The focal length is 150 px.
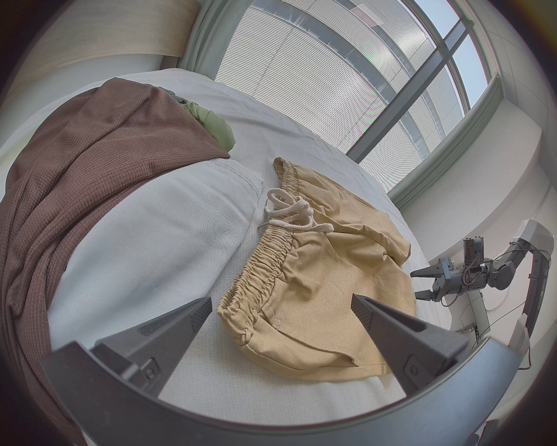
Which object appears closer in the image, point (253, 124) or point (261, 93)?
point (253, 124)

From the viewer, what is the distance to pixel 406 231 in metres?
0.76

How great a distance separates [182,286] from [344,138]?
149.4cm

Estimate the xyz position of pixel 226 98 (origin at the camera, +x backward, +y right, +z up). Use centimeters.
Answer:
(-44.9, -19.8, 47.6)

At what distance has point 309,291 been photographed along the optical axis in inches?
6.05

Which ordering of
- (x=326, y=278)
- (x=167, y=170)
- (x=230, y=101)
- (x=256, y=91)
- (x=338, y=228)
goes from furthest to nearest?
(x=256, y=91) > (x=230, y=101) > (x=338, y=228) > (x=326, y=278) > (x=167, y=170)

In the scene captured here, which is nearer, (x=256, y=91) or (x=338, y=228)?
(x=338, y=228)

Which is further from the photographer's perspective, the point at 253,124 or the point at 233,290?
the point at 253,124

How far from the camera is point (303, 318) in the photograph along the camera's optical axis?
135 millimetres

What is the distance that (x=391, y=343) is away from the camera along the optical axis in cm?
4.8

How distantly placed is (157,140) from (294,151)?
37.0cm

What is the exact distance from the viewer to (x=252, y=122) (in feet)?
1.30

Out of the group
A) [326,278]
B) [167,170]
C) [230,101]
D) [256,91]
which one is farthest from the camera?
[256,91]

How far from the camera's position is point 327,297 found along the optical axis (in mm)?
166

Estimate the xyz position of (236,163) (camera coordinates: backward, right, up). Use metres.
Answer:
(-0.190, -0.058, 0.082)

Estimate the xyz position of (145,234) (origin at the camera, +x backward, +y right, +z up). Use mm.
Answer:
(-80, -90, -7)

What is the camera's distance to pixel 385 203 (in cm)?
80.2

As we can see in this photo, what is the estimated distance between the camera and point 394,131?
102.9cm

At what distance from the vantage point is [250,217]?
6.97 inches

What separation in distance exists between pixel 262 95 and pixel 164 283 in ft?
4.02

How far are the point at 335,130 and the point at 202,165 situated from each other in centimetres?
133.5

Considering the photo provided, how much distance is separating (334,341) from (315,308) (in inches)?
1.63

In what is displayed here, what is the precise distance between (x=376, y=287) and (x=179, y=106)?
43.1 cm
